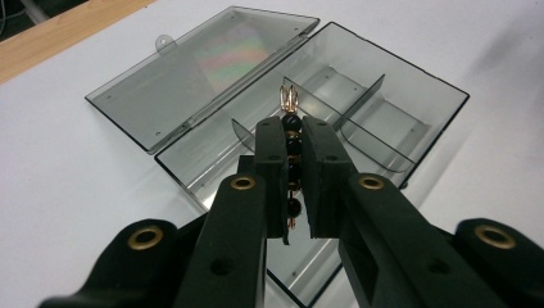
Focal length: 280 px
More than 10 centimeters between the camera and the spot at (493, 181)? Yep
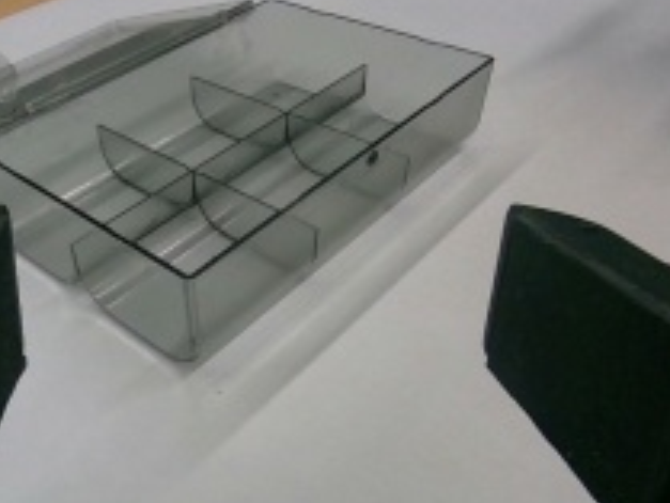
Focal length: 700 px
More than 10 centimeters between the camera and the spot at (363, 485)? Yep
